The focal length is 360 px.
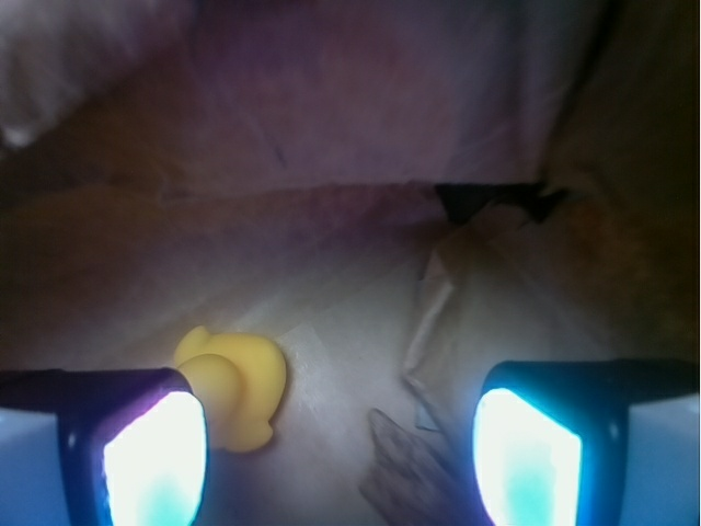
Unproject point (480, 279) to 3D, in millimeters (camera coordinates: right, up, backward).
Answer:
(47, -4, -115)

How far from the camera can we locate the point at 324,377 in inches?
4.14

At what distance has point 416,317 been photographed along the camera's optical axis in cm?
11.2

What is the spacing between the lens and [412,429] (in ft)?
0.320

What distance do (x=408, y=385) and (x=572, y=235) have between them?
0.065 m

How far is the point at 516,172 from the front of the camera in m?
0.065

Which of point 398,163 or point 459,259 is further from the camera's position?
point 459,259

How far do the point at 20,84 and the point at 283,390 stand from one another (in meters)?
0.089

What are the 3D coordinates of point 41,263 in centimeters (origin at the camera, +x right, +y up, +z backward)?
(-7.3, 0.1, -8.6)

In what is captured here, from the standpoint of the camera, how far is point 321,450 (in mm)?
96

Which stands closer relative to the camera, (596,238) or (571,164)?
(571,164)

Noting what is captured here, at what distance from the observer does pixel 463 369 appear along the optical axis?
10.5cm

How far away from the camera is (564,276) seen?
4.23 inches

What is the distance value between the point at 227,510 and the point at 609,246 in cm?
12.9

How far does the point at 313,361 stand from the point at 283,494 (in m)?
0.036

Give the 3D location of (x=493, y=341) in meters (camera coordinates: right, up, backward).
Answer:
(0.049, -0.022, -0.108)

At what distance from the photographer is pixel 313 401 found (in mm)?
102

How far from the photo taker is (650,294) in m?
0.098

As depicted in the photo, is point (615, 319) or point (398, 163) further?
point (615, 319)

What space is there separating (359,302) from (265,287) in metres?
0.030
